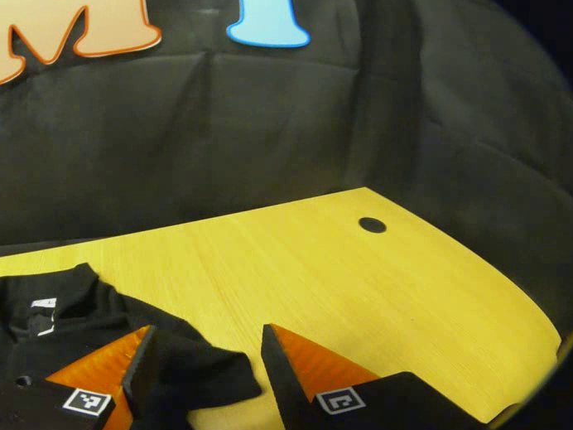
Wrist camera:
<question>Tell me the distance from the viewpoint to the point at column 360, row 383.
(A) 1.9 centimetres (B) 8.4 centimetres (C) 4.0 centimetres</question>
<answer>(B) 8.4 centimetres</answer>
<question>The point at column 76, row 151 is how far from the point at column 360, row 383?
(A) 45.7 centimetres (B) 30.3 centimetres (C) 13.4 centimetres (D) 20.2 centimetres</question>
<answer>(A) 45.7 centimetres</answer>
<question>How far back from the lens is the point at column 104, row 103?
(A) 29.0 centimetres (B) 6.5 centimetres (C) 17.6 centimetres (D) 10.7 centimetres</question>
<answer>(A) 29.0 centimetres</answer>
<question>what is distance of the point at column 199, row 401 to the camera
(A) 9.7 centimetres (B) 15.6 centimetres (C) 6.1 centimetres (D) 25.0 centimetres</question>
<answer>(B) 15.6 centimetres</answer>
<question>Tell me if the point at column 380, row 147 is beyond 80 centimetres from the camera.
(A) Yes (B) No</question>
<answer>(B) No</answer>
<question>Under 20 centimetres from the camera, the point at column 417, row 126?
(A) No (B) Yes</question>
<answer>(A) No</answer>
